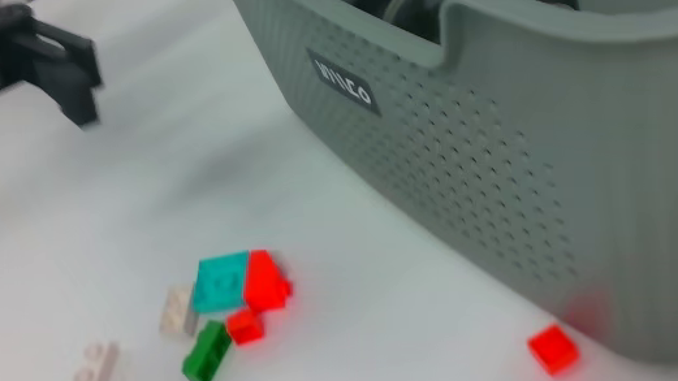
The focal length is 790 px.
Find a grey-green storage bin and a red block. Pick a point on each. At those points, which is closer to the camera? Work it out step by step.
Grey-green storage bin: pixel (547, 138), depth: about 26.0 cm
Red block: pixel (556, 353), depth: about 34.5 cm
Comparison: 26.0 < 34.5
Closer: grey-green storage bin
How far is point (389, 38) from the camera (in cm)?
29.6
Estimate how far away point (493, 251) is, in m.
0.363
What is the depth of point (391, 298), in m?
0.406
